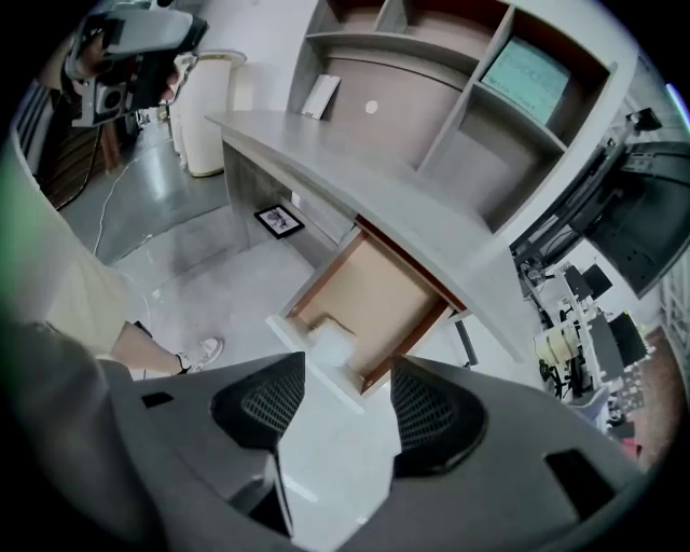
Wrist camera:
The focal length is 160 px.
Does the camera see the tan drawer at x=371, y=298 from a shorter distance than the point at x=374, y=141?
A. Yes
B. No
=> A
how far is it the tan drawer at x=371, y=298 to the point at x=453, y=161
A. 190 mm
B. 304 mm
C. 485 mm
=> C
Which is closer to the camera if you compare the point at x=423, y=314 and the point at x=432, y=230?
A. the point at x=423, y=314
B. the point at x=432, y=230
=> B
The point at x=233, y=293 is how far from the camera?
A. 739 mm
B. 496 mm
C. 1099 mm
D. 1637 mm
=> A
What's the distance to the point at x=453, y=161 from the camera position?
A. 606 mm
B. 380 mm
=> B
